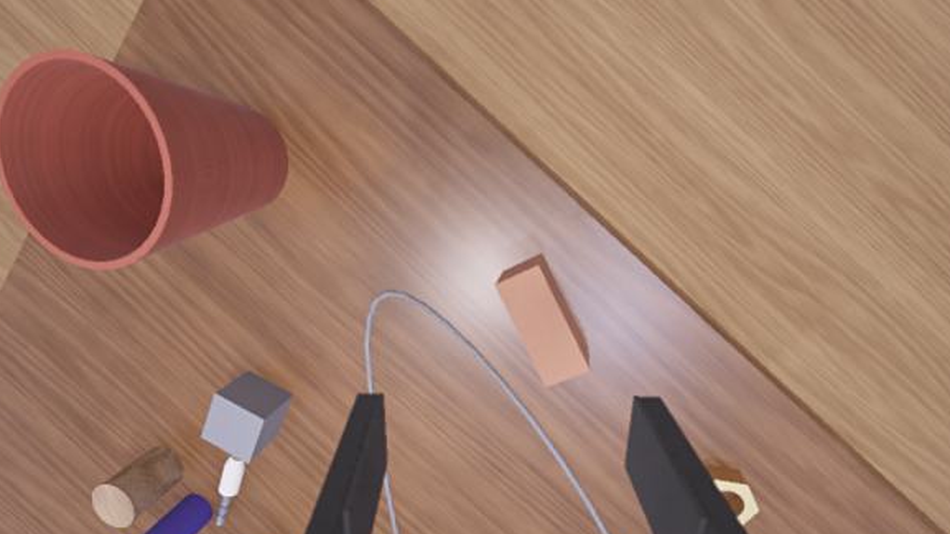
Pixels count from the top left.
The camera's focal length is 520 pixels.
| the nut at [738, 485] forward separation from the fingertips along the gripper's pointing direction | 99 millimetres |
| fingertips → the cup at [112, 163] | 222 millimetres |
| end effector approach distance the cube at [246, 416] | 131 millimetres |
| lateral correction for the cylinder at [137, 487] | Left |
